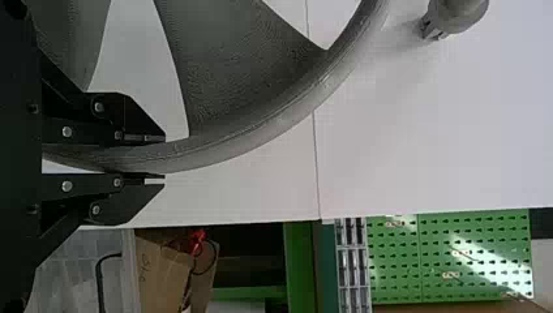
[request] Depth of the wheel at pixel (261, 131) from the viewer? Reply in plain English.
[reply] In camera coordinates, the wheel at pixel (261, 131) has a depth of 12.8 cm.
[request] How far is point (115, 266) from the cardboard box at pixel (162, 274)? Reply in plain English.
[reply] Taking depth into account, point (115, 266) and the cardboard box at pixel (162, 274) are 12.7 cm apart.
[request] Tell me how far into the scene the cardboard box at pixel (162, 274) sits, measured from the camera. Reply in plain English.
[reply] In this image, the depth of the cardboard box at pixel (162, 274) is roughly 79.0 cm.
